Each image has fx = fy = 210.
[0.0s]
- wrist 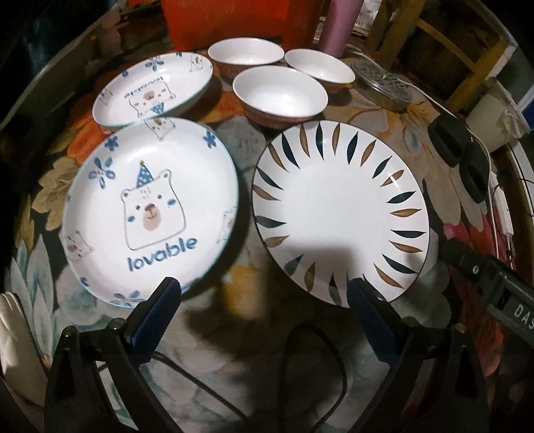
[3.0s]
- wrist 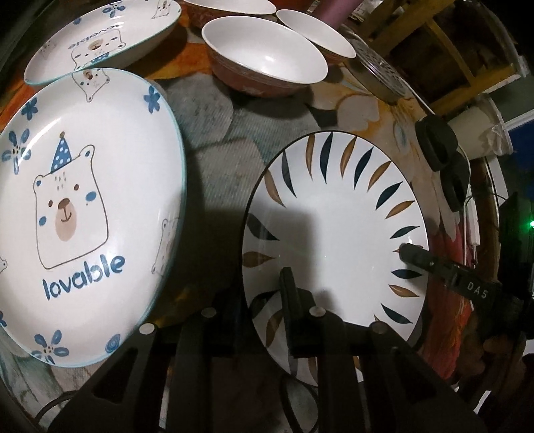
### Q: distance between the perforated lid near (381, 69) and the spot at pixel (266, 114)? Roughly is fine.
25 centimetres

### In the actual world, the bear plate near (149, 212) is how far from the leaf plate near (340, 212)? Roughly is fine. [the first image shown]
19 centimetres

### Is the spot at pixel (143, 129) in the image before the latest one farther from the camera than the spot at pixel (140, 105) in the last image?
yes

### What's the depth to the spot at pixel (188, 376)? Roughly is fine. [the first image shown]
14 centimetres

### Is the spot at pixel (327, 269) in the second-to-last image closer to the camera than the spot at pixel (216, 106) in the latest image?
no

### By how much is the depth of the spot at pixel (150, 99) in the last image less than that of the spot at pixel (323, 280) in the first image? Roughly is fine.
8 centimetres

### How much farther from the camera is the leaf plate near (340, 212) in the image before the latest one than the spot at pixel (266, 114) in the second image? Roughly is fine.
4 centimetres

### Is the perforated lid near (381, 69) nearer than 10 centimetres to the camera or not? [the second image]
no

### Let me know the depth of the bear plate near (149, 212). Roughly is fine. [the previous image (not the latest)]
18 centimetres

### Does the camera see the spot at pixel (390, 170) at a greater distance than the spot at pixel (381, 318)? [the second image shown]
yes

